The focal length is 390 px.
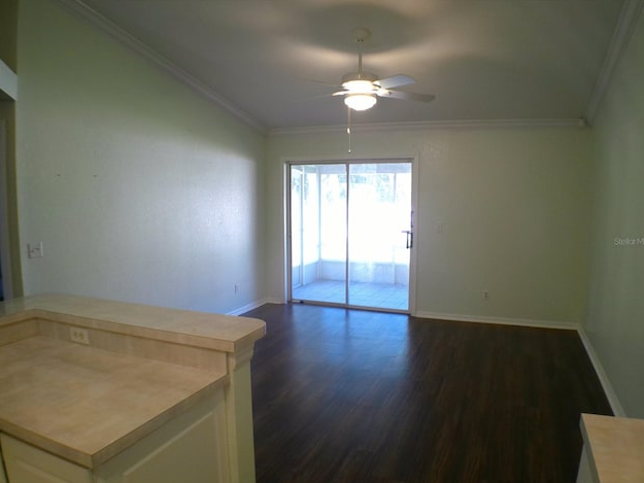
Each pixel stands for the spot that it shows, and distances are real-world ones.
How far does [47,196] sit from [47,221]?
0.59ft

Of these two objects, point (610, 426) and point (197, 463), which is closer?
point (610, 426)

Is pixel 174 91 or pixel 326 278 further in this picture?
pixel 326 278

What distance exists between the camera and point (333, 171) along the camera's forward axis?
18.4 ft

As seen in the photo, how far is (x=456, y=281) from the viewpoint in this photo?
5021 millimetres

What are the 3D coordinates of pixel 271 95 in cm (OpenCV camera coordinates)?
(-57, -165, 438)

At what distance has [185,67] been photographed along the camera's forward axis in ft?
12.4

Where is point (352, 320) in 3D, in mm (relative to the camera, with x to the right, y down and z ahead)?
(402, 1028, 5019)

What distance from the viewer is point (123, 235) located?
335cm

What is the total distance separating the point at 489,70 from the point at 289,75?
186cm

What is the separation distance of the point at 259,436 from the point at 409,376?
1.45m

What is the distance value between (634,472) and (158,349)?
1.45 metres

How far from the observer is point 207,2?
2.67 m

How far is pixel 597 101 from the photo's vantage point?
3.76 metres

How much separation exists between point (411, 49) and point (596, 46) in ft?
4.42

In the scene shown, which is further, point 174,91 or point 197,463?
point 174,91

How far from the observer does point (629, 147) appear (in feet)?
8.66

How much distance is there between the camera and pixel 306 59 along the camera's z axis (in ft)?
11.1

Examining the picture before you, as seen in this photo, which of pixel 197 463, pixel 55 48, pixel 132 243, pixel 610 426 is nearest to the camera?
pixel 610 426

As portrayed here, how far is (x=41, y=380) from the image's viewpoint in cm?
137

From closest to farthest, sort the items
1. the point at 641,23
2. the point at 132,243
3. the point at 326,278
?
1. the point at 641,23
2. the point at 132,243
3. the point at 326,278

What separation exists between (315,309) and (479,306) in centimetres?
220

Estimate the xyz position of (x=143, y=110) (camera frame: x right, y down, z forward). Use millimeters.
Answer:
(-1619, -1190, 3525)
